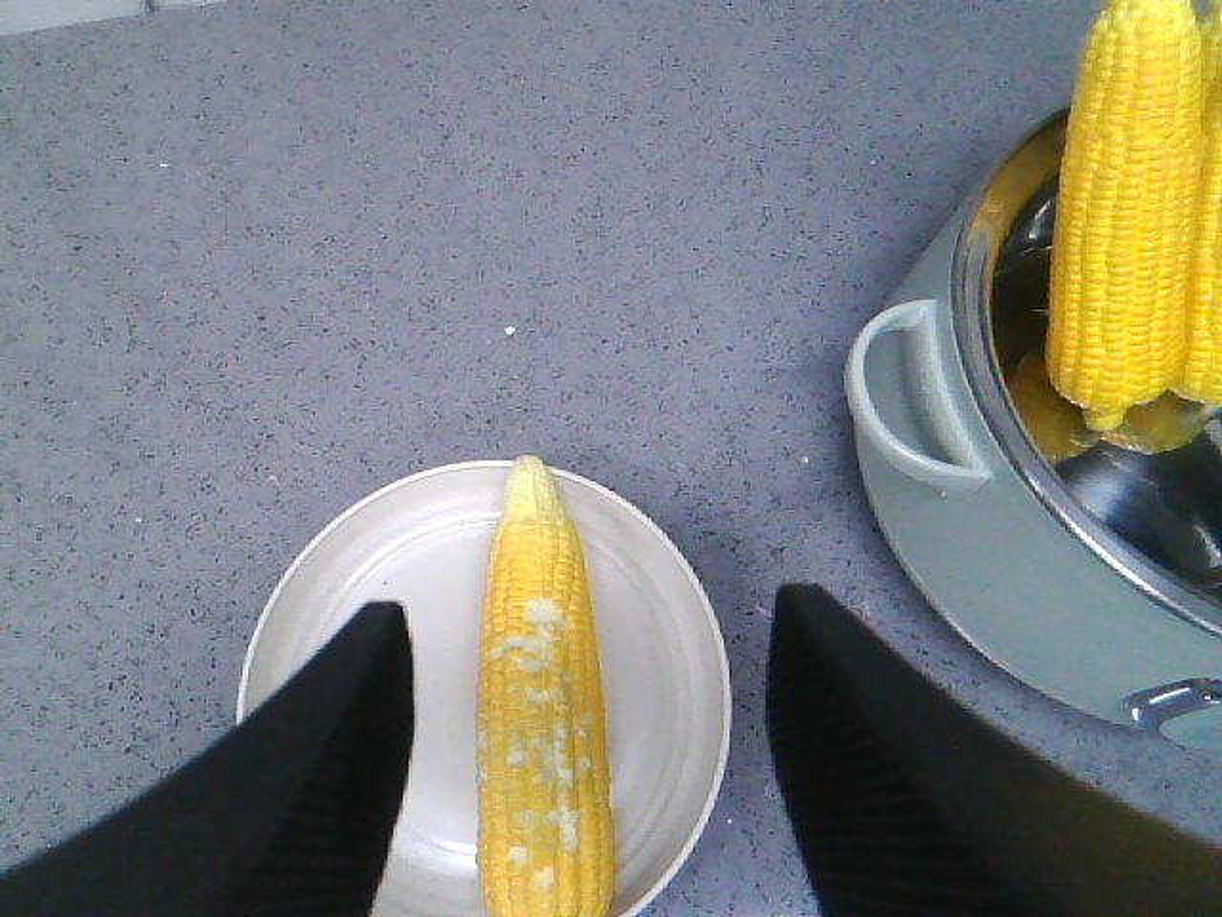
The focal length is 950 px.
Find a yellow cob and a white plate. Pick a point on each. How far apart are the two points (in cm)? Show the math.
Yellow cob: at (545, 778), depth ~ 33.5 cm
White plate: at (413, 543), depth ~ 40.2 cm
Gap across the image ~ 9.4 cm
Depth gap = 40.2 - 33.5 = 6.7 cm
Distance = sqrt(gap across the image**2 + depth gap**2) = sqrt(9.4**2 + 6.7**2) = 11.5 cm
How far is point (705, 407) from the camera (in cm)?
44.9
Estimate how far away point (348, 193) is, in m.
0.496
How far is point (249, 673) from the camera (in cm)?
36.3
